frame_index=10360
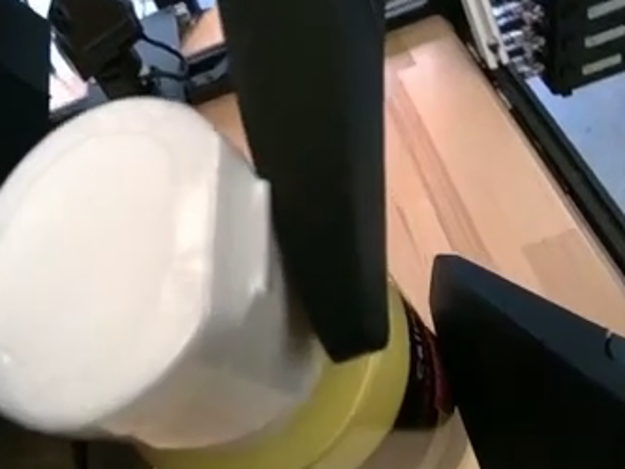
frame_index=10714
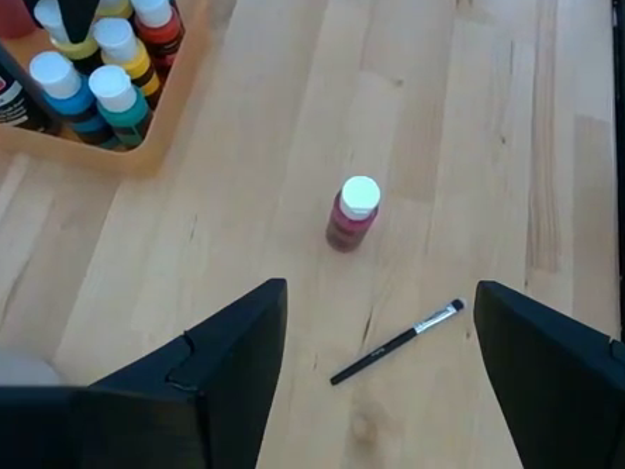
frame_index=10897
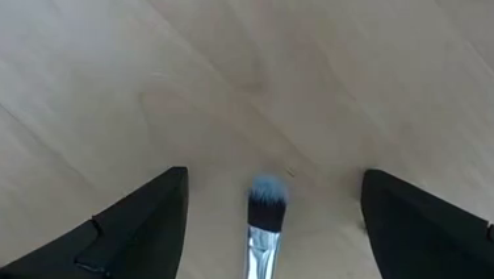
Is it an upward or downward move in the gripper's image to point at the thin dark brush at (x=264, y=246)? Down in the wrist-cam view.
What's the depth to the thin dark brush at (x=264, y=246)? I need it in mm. Looks like 103 millimetres.
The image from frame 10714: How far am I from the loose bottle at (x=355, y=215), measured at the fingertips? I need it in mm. 214 millimetres in a straight line.
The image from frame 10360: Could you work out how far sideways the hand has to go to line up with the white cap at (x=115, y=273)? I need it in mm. It comes to 22 millimetres left.
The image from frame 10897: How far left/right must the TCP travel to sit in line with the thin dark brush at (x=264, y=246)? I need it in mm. Estimate: 3 millimetres left.
